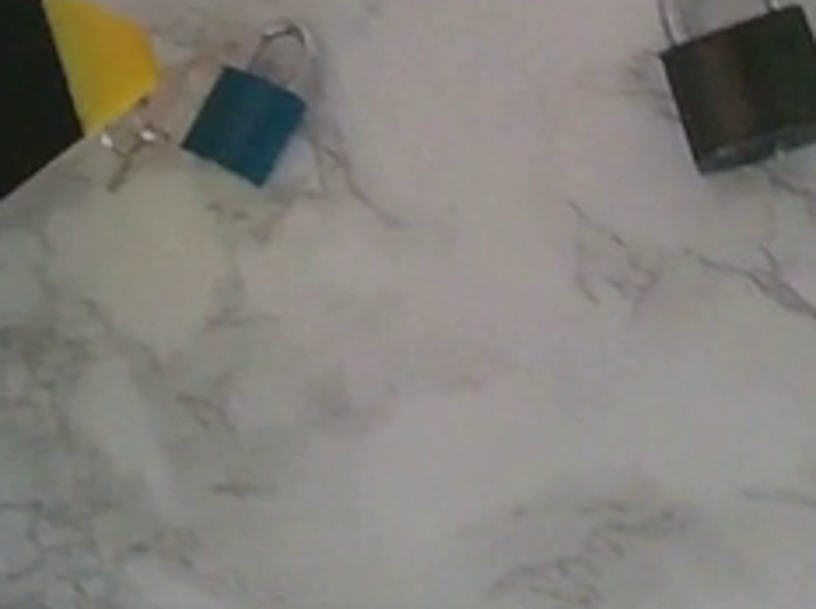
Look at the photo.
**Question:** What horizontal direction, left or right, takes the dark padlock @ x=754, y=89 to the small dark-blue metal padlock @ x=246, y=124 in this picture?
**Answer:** Left.

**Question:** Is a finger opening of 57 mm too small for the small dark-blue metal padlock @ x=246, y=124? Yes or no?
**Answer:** No.

